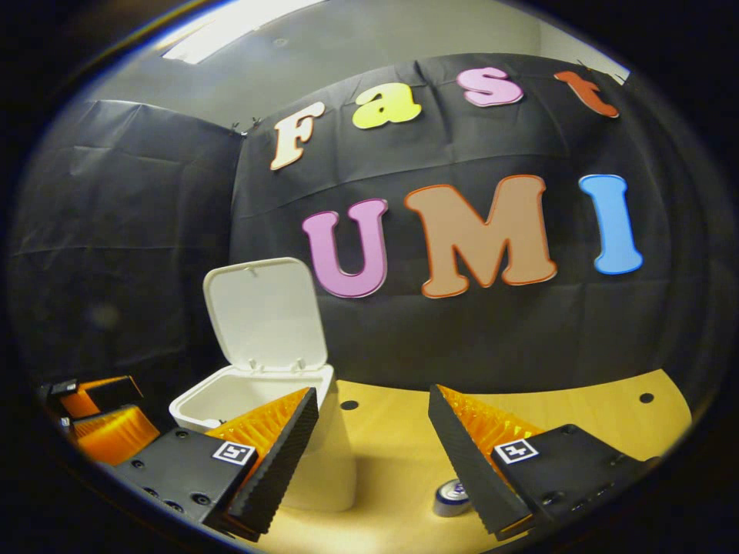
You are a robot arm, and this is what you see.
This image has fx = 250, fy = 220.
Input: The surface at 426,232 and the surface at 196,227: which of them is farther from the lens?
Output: the surface at 196,227
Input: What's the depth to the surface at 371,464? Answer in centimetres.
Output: approximately 36.9 centimeters
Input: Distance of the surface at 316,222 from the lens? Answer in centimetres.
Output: approximately 80.1 centimeters
